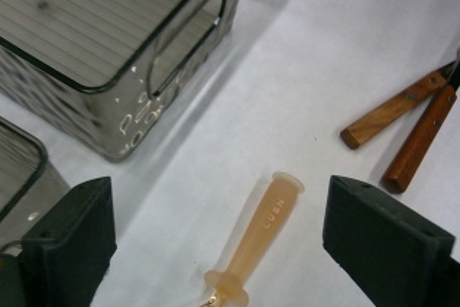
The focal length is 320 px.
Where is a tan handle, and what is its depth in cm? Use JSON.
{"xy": [366, 126], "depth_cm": 21.4}
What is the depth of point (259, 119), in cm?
22.1
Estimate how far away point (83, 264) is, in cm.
7.5
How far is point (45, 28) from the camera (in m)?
0.233
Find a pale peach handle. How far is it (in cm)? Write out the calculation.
Position in the image: (279, 199)
Opposite edges: (223, 294), (283, 174)
Apparent span = √((283 - 223)² + (294 - 174)²) = 134 px
Physical span ≈ 8.3 cm
Distance = focal length · physical span / apparent span = 320 · 8.3 / 134 = 19.8 cm
